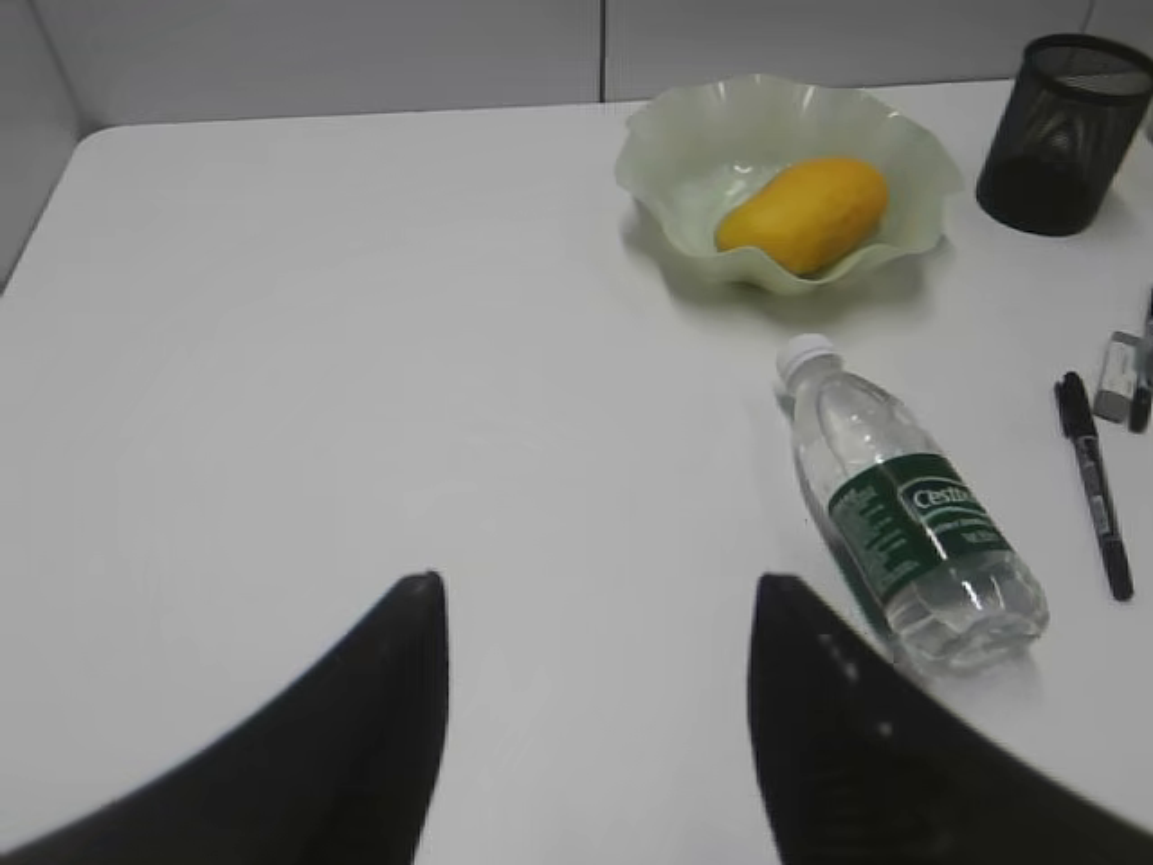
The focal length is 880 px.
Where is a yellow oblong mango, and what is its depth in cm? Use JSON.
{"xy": [826, 202], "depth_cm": 52.9}
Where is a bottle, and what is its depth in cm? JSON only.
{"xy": [959, 595], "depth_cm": 35.1}
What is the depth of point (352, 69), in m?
0.669
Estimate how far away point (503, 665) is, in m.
0.375
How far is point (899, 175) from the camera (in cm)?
57.7
